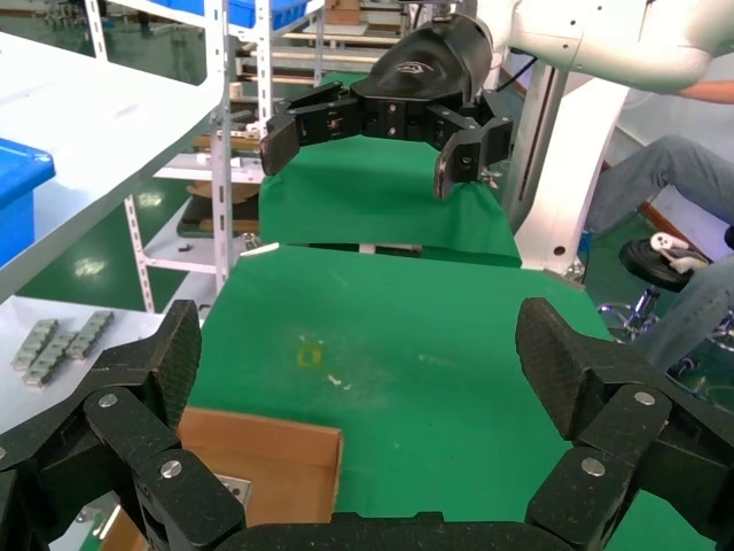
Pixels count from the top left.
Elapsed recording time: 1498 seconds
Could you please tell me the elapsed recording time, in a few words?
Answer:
1498 seconds
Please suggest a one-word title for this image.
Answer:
Robotics
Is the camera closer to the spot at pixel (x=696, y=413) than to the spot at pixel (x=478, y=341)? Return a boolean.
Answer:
True
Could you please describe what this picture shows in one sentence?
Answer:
A black gripper in the foreground looks over a green-covered work surface with an open cardboard box, while a white robot arm with another black gripper, metal shelving and a seated person are visible beyond.
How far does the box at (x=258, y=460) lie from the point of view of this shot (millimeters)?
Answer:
528
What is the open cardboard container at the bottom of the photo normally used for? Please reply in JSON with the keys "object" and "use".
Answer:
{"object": "cardboard box", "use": "holding, storing or transporting items"}
